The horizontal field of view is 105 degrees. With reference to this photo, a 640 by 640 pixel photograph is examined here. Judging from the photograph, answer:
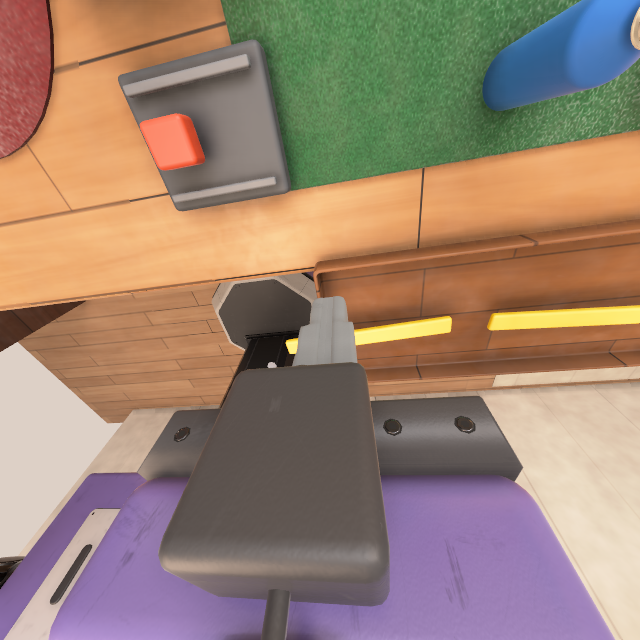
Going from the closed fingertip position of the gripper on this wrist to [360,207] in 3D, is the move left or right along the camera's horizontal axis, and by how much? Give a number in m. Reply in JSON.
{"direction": "right", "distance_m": 0.042}

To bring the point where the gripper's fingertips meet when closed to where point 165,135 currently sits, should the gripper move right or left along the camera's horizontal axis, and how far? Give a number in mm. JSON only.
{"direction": "left", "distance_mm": 146}

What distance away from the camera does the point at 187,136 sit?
0.717 feet

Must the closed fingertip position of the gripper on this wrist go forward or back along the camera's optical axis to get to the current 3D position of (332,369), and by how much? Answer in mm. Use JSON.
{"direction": "back", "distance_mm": 104}

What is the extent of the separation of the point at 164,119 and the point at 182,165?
0.112ft

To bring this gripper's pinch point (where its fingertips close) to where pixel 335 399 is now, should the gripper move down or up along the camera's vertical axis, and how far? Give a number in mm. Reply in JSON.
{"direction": "down", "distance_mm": 19}

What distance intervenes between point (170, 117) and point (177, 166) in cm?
3.7

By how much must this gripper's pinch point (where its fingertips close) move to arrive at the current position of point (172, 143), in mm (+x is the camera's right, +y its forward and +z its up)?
(-141, 62, 157)

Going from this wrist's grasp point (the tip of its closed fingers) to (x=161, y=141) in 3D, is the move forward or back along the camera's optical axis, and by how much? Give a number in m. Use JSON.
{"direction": "forward", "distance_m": 0.062}

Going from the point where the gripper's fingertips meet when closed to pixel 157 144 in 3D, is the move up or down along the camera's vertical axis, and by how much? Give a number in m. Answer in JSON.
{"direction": "up", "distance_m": 0.157}

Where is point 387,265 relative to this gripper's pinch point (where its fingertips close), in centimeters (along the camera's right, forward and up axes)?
(8.5, 17.5, 7.2)

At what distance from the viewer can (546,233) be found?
292mm

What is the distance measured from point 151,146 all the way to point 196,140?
4.0 cm

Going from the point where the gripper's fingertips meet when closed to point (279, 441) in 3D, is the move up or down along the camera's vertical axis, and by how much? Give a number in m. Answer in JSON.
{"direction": "down", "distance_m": 0.024}

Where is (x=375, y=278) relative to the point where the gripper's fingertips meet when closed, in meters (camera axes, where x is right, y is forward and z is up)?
(0.072, 0.187, 0.056)

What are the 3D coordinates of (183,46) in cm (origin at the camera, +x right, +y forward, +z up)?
(-12.8, 22.8, 25.6)

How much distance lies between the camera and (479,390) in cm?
155.0

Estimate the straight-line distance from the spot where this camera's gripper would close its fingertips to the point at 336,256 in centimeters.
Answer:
19.6

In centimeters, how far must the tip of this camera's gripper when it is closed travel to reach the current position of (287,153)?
21.4

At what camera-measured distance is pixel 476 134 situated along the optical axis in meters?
0.248
